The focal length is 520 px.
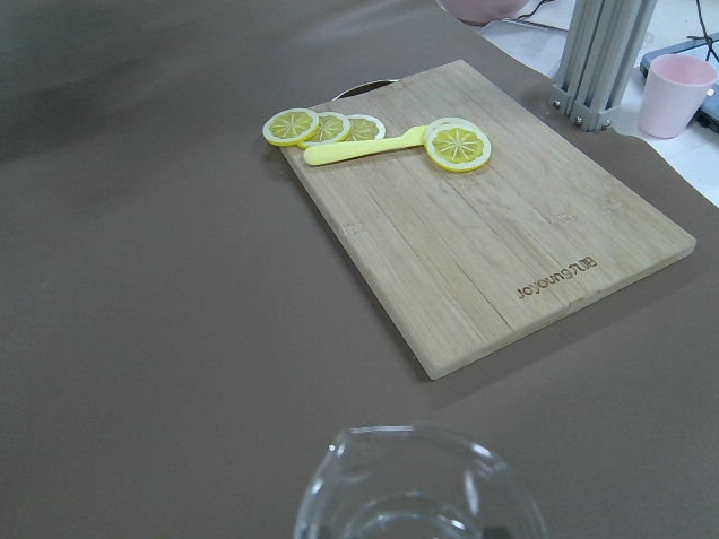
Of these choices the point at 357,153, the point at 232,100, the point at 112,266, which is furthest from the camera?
the point at 232,100

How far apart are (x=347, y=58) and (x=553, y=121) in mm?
268

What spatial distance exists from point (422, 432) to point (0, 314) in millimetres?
341

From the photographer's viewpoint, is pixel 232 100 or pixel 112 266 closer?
pixel 112 266

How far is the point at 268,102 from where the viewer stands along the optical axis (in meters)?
0.593

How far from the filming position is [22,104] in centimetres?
61.6

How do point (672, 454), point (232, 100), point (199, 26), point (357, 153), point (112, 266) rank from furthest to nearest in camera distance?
point (199, 26)
point (232, 100)
point (357, 153)
point (112, 266)
point (672, 454)

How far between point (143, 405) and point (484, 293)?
0.824 feet

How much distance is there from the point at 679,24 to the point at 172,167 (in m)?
0.870

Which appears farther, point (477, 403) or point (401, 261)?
point (401, 261)

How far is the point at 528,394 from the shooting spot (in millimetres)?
347

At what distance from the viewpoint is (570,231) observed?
0.416 m

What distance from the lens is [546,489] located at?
0.308 meters

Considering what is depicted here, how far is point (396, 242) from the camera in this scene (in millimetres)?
419

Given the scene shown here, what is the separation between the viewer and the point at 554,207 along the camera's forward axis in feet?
1.426

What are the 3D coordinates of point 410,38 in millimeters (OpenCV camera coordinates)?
(66, -296, 670)

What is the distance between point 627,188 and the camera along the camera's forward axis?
1.460 feet

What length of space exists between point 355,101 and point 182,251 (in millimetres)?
244

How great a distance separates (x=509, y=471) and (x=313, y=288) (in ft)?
0.633

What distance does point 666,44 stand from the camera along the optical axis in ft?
2.734

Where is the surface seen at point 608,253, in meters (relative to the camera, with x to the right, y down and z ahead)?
(0.191, -0.012, 0.399)

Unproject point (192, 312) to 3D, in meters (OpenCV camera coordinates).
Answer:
(-0.129, 0.033, 0.406)

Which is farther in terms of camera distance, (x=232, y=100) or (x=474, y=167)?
(x=232, y=100)
